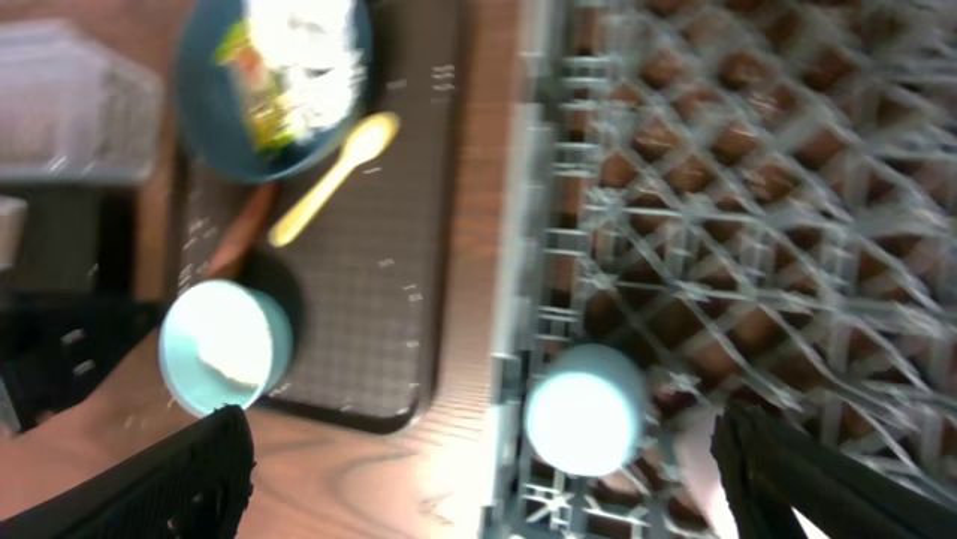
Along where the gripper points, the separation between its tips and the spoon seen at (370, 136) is 37 cm.
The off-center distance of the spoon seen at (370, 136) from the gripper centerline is 9 cm to the left.
